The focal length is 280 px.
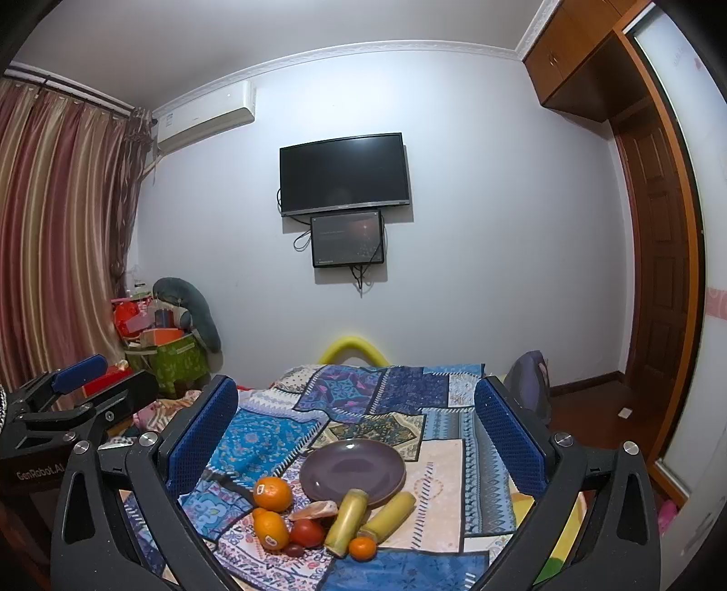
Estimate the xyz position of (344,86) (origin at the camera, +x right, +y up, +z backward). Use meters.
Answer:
(-0.071, 1.402, -1.439)

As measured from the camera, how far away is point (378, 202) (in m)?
1.45

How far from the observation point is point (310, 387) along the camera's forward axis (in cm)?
78.8

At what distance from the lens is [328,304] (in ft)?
5.32

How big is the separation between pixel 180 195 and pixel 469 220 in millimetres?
1961

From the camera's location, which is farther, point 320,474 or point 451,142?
point 451,142

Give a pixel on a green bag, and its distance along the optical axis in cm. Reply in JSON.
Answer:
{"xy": [177, 358], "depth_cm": 142.6}

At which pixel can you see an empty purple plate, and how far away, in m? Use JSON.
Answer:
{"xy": [352, 473], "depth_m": 0.458}

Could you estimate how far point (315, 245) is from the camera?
1510 mm

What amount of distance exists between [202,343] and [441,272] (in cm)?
154.0

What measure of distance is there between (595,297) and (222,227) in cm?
255.8

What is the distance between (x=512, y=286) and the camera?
1475mm

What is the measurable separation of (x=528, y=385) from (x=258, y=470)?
1430mm

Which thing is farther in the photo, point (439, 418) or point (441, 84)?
point (441, 84)

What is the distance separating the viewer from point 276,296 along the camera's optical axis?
5.415 ft

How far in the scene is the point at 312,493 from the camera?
398 millimetres

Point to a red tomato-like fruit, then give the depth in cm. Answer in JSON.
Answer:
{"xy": [306, 532], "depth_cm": 28.6}

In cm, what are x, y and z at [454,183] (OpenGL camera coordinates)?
(56.9, 67.6, -144.9)

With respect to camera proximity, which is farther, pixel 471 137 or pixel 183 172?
pixel 183 172

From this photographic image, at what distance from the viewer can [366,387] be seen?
81.7 centimetres
